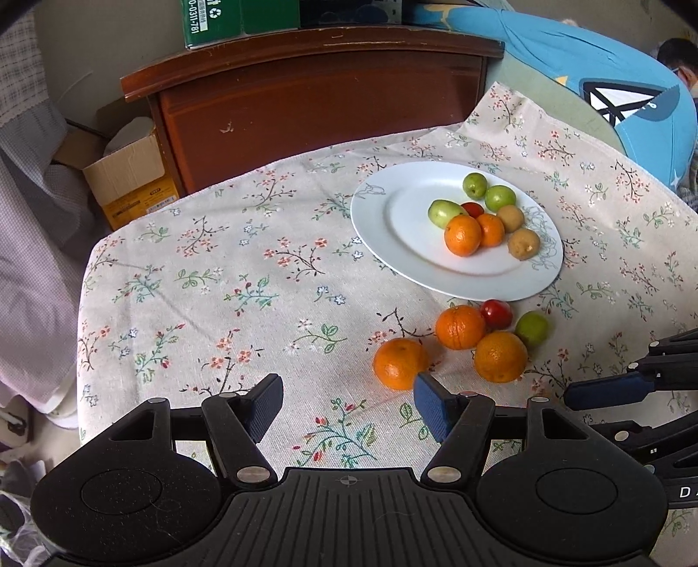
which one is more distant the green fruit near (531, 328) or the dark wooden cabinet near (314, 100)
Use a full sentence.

From the camera's viewpoint, the farther of the green fruit near (531, 328) and the dark wooden cabinet near (314, 100) is the dark wooden cabinet.

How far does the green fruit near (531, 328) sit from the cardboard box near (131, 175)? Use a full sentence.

As the crow flies, the cardboard box near (131, 175) to the green fruit near (531, 328) is 20.4 in.

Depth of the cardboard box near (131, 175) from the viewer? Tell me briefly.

The depth of the cardboard box near (131, 175) is 14.6 in.

